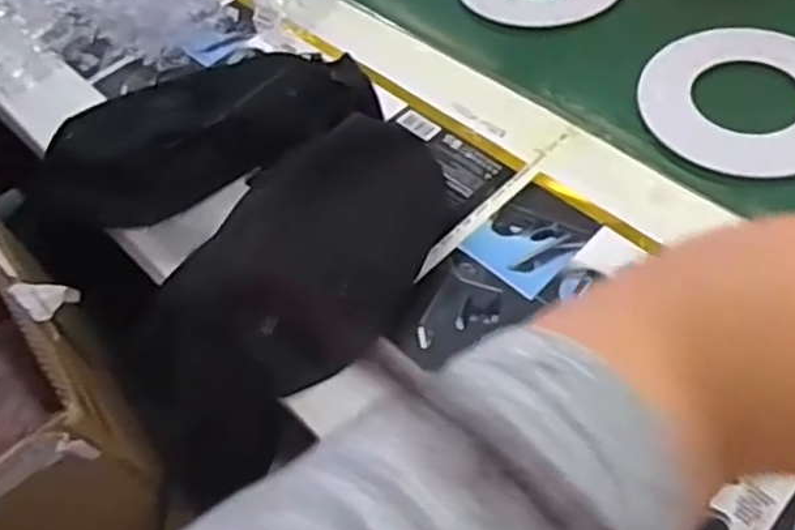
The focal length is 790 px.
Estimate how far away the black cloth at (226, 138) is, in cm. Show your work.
Edges: (38, 200), (355, 61)
Real span ≈ 32.3 cm
Apparent span = √((355 − 38)² + (200 − 61)²) = 346 px
Distance from the camera = focal length × real span ÷ apparent span = 790 × 32.3 ÷ 346 = 73.7 cm
